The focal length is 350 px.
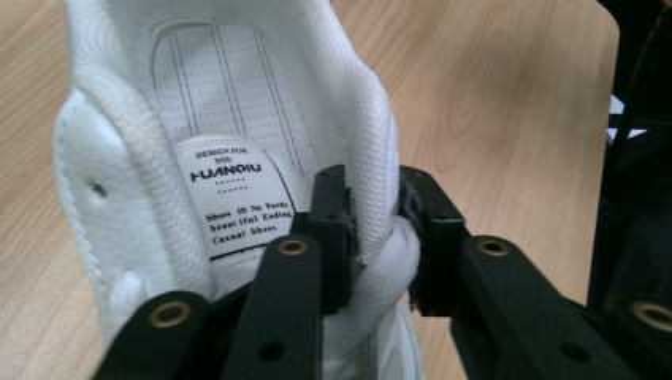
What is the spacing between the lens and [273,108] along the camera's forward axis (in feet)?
0.532

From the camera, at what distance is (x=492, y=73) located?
0.257m

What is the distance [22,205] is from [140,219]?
0.082m

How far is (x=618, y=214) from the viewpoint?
256 millimetres

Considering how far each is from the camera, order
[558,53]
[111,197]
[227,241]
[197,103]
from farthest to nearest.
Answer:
[558,53] > [197,103] > [227,241] > [111,197]

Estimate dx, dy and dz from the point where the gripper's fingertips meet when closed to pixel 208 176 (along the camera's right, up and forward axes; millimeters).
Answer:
(-53, 7, 5)

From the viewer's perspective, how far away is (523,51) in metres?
0.282

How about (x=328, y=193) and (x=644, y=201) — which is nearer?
(x=328, y=193)

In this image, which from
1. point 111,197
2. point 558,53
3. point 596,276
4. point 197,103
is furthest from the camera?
point 558,53

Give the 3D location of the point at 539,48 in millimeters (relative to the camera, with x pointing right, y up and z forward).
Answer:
(174, 121, 292)

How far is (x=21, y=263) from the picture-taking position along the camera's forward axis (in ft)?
0.410

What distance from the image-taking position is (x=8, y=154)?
135 millimetres

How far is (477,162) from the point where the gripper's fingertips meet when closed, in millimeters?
139

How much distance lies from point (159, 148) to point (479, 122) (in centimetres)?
21.0

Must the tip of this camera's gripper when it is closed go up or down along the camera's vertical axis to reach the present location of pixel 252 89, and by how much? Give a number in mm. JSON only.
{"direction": "up", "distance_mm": 50}

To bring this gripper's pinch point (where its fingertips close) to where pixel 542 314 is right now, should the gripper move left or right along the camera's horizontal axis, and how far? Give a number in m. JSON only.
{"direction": "right", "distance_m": 0.023}

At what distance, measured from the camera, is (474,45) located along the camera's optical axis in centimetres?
26.1

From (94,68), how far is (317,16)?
2.44 inches

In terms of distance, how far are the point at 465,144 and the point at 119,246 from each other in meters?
0.199

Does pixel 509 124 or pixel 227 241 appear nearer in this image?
pixel 227 241

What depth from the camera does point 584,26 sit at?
33.2 centimetres

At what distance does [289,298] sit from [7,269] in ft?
0.421

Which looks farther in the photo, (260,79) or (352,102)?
(260,79)

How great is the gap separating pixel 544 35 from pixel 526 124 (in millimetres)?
109

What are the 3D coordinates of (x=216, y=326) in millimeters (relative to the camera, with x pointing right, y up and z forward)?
(-22, -25, 63)

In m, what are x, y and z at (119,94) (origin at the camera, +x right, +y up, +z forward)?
(-0.054, 0.024, 0.085)

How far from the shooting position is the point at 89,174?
0.085 m
